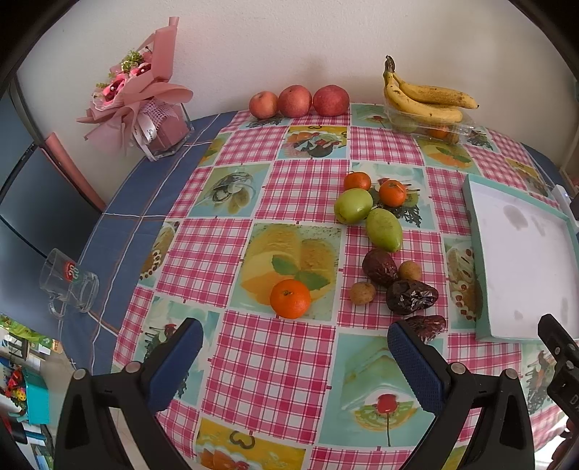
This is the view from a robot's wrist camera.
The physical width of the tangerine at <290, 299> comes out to 3.9 centimeters.
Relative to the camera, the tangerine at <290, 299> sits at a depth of 20.2 centimeters.
